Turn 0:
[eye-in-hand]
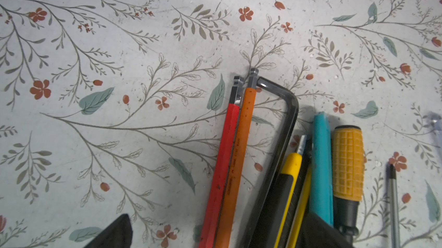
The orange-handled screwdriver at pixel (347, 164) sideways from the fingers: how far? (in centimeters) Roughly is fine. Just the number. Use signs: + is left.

-11

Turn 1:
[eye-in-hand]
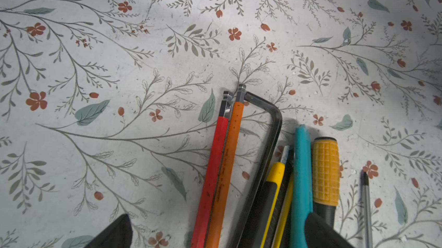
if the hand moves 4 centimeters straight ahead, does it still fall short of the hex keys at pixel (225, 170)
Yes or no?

Yes.

